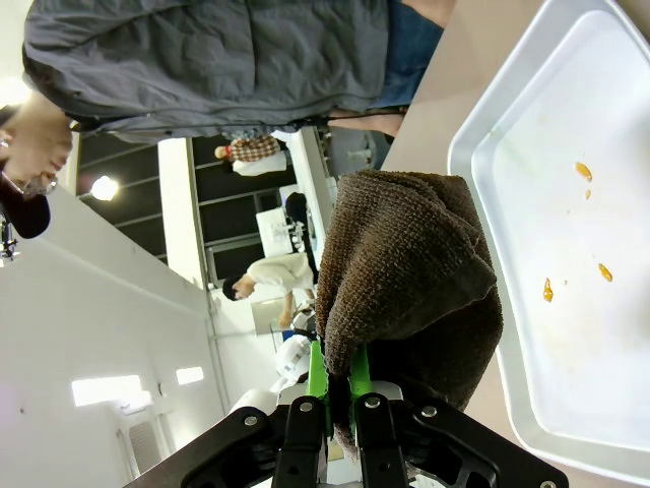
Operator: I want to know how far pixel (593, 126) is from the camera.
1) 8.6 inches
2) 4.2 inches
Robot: 1
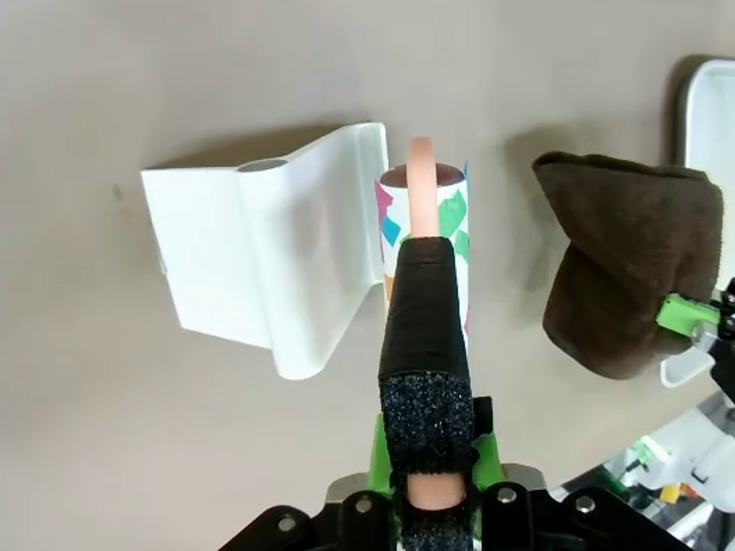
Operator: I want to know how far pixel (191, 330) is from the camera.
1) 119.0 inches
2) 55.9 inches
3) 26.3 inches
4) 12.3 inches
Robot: 4
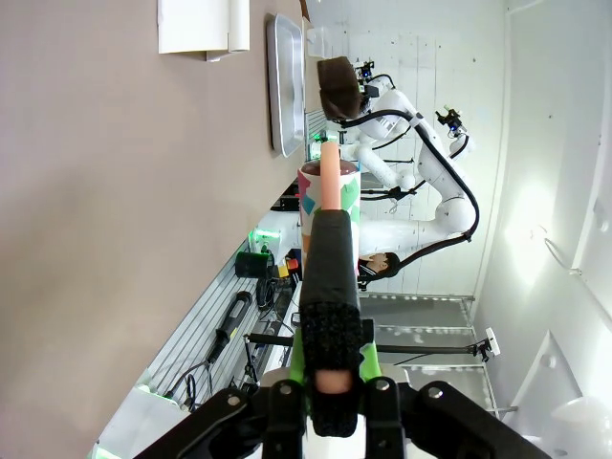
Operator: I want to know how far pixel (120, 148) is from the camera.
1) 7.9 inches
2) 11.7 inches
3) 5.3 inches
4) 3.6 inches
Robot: 2
